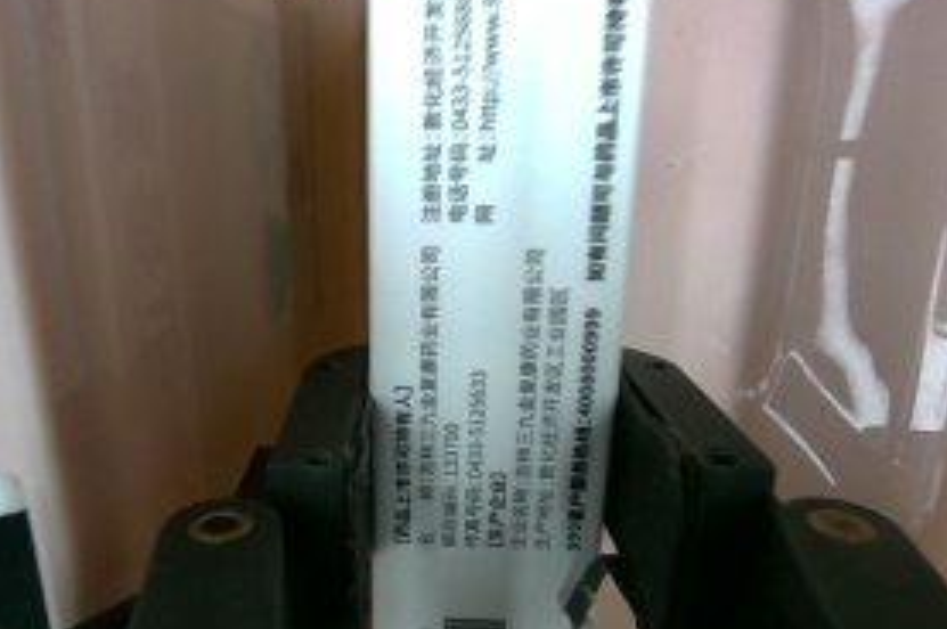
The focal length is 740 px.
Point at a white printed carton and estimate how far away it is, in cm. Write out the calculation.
Position in the image: (500, 206)
Opposite edges: (370, 358), (620, 358)
Size in pixels = 620 − 370 = 250 px
Actual size ≈ 2.7 cm
Depth = focal length × actual size / size in pixels = 740 × 2.7 / 250 = 8.0 cm
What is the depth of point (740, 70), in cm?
15.6
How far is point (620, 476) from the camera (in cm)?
8.5
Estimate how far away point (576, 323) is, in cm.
8.0
